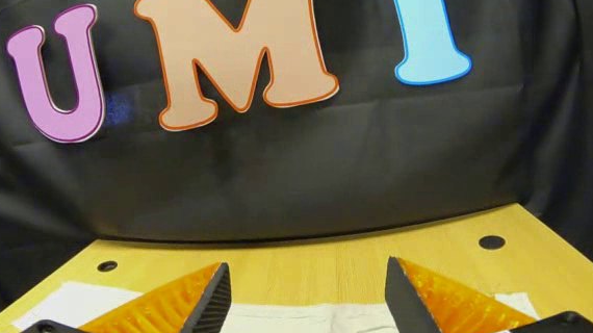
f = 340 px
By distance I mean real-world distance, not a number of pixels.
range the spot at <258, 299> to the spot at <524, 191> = 650 millimetres
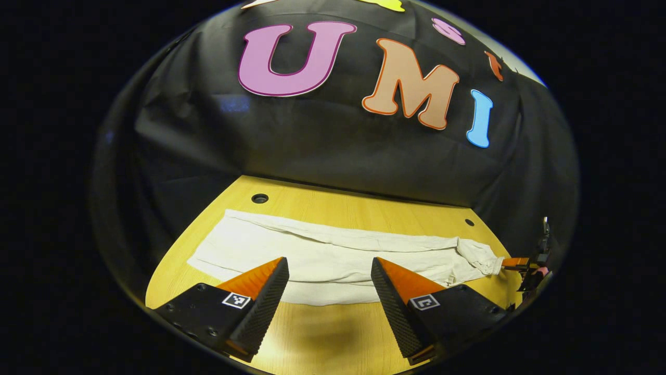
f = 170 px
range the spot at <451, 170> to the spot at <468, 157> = 100 millimetres
